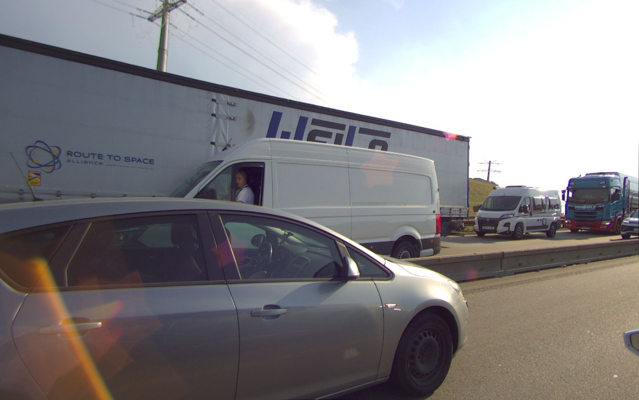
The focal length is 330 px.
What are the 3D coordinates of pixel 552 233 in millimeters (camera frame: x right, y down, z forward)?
(12426, 1618, 17641)

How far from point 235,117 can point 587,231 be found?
21.7 meters

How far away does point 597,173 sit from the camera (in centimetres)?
2069

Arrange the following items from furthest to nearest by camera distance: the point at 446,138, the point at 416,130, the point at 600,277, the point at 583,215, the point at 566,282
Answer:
the point at 583,215 > the point at 446,138 > the point at 416,130 > the point at 600,277 > the point at 566,282

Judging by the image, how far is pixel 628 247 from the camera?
37.0 ft

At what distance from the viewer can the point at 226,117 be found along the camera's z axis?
24.8 feet

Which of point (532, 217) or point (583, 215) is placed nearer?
point (532, 217)

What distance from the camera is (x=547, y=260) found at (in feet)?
27.2

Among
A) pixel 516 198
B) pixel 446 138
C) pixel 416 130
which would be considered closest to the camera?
pixel 416 130

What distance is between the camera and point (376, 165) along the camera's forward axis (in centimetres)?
667

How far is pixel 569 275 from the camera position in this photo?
7.10 meters

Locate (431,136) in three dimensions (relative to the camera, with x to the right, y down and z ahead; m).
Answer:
(3.77, -2.18, 11.23)

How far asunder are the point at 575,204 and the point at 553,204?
483 centimetres

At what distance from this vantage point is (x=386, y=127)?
10118 mm

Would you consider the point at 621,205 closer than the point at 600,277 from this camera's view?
No

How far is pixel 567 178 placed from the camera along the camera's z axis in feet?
71.1

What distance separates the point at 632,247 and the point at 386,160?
35.7 feet

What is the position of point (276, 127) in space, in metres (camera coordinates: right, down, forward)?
(-1.14, -1.80, 8.19)

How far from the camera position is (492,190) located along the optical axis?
17164 mm

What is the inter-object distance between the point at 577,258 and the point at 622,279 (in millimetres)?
2404

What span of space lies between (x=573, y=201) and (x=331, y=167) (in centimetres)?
2197

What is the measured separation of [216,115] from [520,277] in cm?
738
